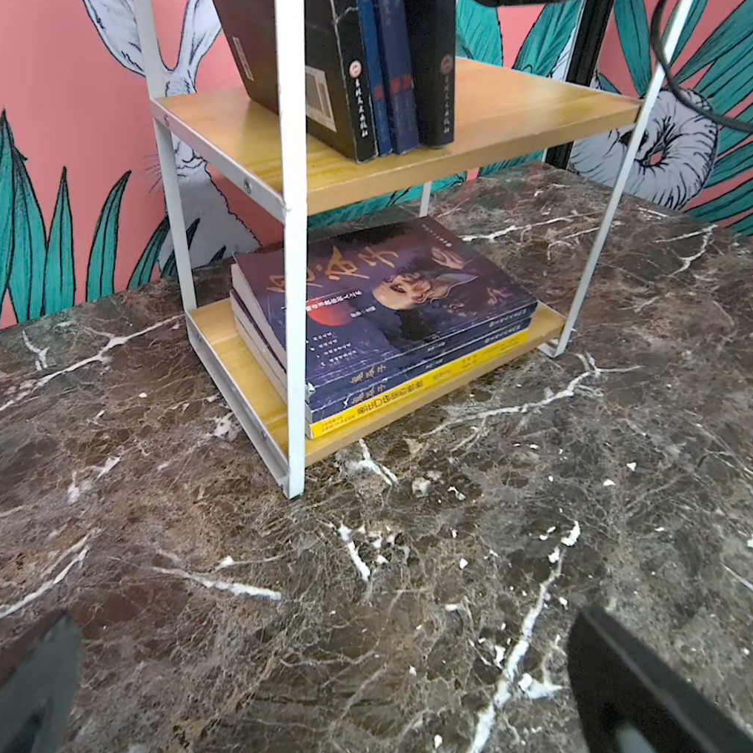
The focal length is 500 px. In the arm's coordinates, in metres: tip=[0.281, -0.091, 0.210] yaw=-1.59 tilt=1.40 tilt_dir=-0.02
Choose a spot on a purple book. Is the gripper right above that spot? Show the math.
Purple book: pixel (392, 296)
Spot straight below the gripper: below the image
Offset right in the image ≈ 0.060 m
Offset up in the image ≈ 0.300 m
Image right, in the arm's axes = (cos(yaw), sin(yaw)) = (cos(-1.59), sin(-1.59)) = (-0.019, -1.000)
Image up, in the arm's axes = (-sin(yaw), cos(yaw)) = (1.000, -0.019)
Move = offset right * image right + offset up * image up = 0.060 * (-0.019, -1.000) + 0.300 * (1.000, -0.019) = (0.299, -0.066) m
Goal = tip + move = (0.281, -0.091) + (0.299, -0.066) = (0.580, -0.157) m
Length of the move = sqrt(0.299^2 + (-0.066)^2) = 0.306 m
Lined up (within 0.02 m)? 0.306 >= 0.02, so no
